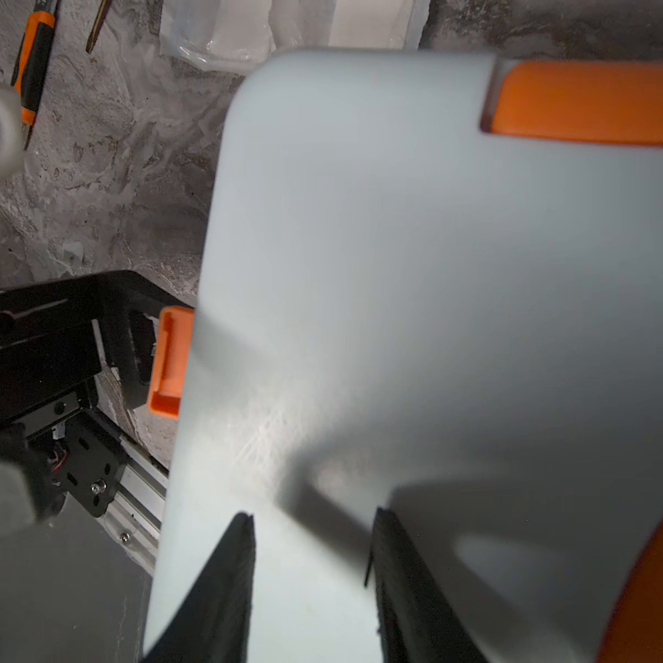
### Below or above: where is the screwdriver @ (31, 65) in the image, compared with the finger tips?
above

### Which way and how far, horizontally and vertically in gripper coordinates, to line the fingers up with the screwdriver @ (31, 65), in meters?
0.260 left and 0.133 up

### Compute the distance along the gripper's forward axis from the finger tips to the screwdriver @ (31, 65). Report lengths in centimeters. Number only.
32.9

